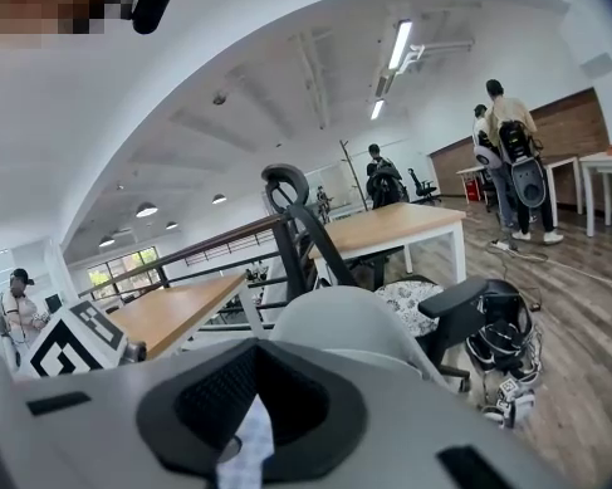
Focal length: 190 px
Would you say the spot at (x=187, y=128) is behind the spot at (x=407, y=306), depth-wise, from the camera's view?
A. Yes
B. No
-> A
What's the distance to the spot at (x=116, y=141) from the camera position?
A. 1690 millimeters
B. 1061 millimeters
C. 666 millimeters
D. 418 millimeters
-> B
How far apart, point to point, are the spot at (x=380, y=345) and the spot at (x=375, y=328)?
A. 150 millimeters
B. 36 millimeters
C. 93 millimeters
D. 58 millimeters
-> B
How far away from the viewer does the spot at (x=334, y=143) sit?
A. 5400 millimeters
B. 3289 millimeters
C. 8867 millimeters
-> A
Out of the spot at (x=431, y=350) and the spot at (x=375, y=328), which is closer in?
A. the spot at (x=375, y=328)
B. the spot at (x=431, y=350)
-> A
how far the spot at (x=334, y=143) from the spot at (x=116, y=141)
A. 8883 millimeters
B. 5431 millimeters
-> B
What's the camera depth reading for the spot at (x=380, y=345)?
A. 598 millimeters
B. 359 millimeters
-> B
